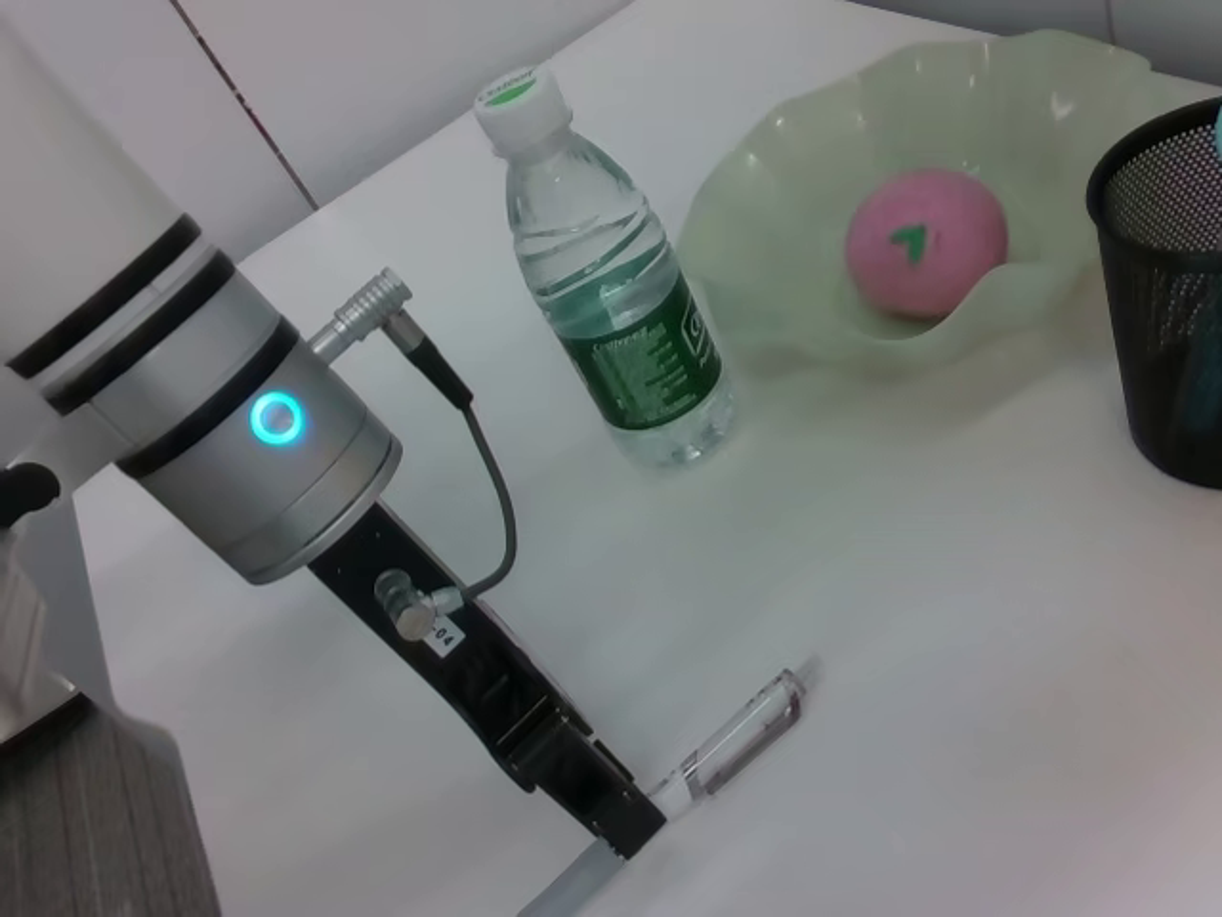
real length of the bottle?
A) 183 millimetres B) 351 millimetres C) 95 millimetres D) 676 millimetres
A

I'd like to know the width of the bottle.
A) 60 millimetres B) 16 millimetres C) 31 millimetres D) 8 millimetres
A

Give me the range from the camera to the bottle.
A) 456 millimetres B) 233 millimetres C) 1742 millimetres D) 891 millimetres
A

Which of the fruit plate and the pen is at the front, depth-wise?
A) the fruit plate B) the pen
B

